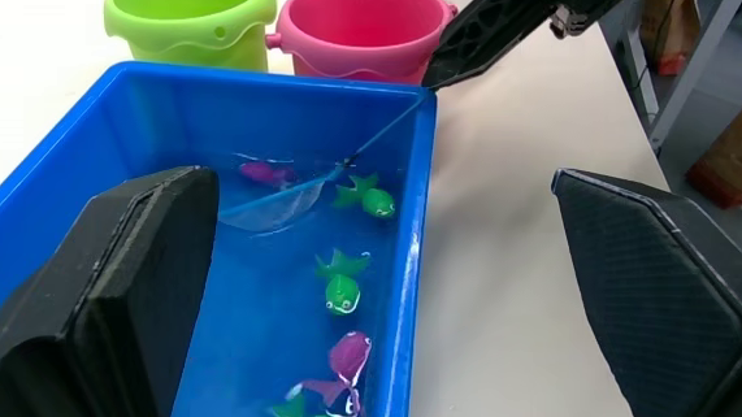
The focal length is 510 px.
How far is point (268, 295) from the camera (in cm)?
24.7
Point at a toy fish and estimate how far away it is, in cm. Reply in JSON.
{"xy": [343, 292], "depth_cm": 24.0}
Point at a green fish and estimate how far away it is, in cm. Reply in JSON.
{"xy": [377, 202], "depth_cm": 28.3}
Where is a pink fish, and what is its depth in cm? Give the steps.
Location: (259, 172)
Edges: (241, 167), (294, 181)
Span in the image = √((294 − 241)² + (181 − 167)²) = 55 px
Real span ≈ 3.5 cm
Distance from the camera = focal length × real span ÷ span in the image = 510 × 3.5 ÷ 55 = 32.5 cm
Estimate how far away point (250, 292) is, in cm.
24.9
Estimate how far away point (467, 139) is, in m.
0.358
